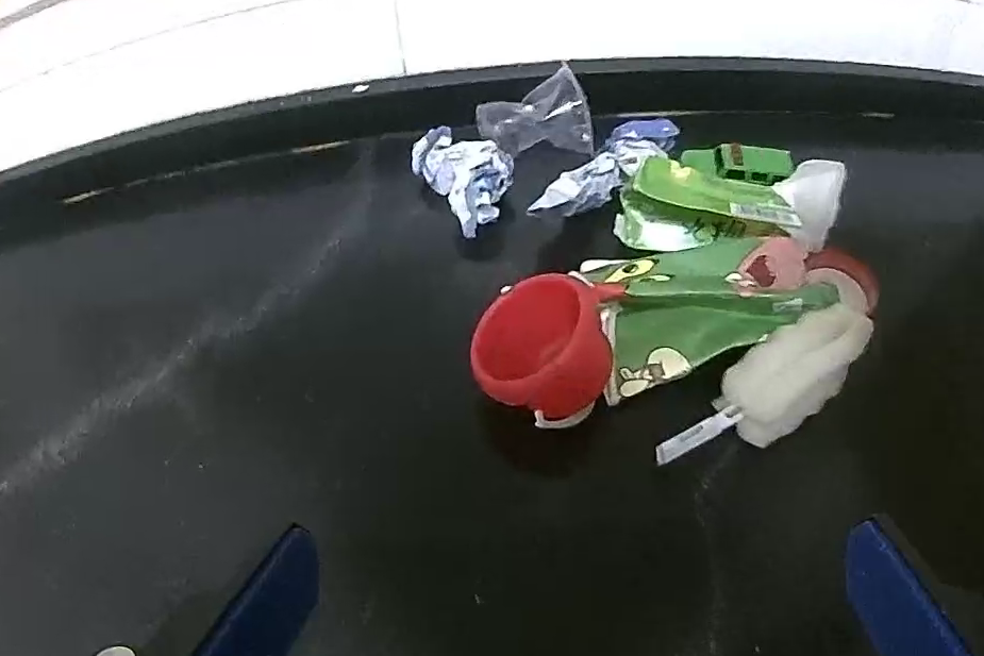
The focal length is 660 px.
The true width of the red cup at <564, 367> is 69 mm.
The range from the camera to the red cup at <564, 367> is 284 mm.
